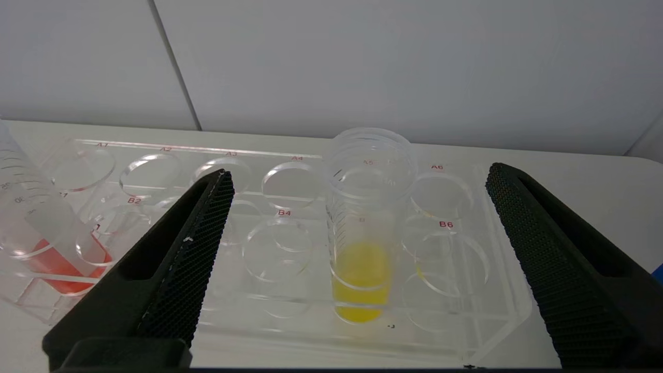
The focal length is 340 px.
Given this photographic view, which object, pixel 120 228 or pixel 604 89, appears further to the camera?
pixel 604 89

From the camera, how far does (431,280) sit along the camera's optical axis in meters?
0.203

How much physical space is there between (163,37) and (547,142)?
0.335 meters

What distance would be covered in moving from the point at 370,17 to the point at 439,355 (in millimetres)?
219

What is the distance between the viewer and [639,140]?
0.297 meters

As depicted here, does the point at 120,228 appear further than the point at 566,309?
Yes

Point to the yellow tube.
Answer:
(362, 248)

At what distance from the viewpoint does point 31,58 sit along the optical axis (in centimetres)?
27.7

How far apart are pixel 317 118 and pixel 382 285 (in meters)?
0.197

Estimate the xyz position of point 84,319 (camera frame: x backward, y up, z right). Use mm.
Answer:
(-66, -25, -49)

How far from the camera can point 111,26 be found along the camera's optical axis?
25.1 cm

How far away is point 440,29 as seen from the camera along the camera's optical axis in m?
0.238

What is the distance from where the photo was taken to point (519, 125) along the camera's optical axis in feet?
0.958

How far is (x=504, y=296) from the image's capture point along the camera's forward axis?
0.667 ft

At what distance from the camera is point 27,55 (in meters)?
0.275

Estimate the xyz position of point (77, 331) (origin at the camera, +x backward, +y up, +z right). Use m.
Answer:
(-0.064, -0.027, -0.049)

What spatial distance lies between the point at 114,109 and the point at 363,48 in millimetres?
236

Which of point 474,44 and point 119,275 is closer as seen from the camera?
point 119,275
